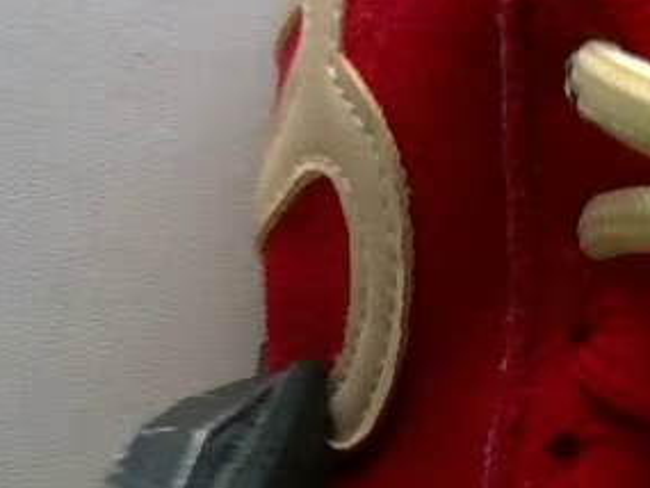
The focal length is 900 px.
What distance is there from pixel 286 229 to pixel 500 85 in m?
0.040

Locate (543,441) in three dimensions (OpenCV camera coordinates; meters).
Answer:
(0.019, 0.017, 0.077)

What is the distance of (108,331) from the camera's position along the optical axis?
11.8 cm

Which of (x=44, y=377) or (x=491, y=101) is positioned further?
(x=44, y=377)

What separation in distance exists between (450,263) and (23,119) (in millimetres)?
68

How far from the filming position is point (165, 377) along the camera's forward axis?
115mm

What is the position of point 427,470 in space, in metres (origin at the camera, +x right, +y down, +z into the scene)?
(0.010, 0.022, 0.084)

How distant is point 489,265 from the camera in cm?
8.5

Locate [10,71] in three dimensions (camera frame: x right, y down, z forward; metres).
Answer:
(-0.041, -0.023, 0.132)

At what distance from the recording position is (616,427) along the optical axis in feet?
0.239

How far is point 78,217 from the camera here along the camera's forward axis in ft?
0.407

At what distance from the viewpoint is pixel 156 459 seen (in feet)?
0.239

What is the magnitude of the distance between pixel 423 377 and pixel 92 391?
46 millimetres

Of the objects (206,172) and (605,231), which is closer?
(605,231)

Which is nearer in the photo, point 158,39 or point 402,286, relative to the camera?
point 402,286

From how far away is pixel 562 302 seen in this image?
79mm

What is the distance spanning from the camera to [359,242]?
96mm

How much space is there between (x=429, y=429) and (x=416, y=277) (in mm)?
15

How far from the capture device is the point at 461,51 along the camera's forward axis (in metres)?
0.084

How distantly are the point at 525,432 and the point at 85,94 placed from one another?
82 mm

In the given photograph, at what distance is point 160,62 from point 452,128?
6.3 cm
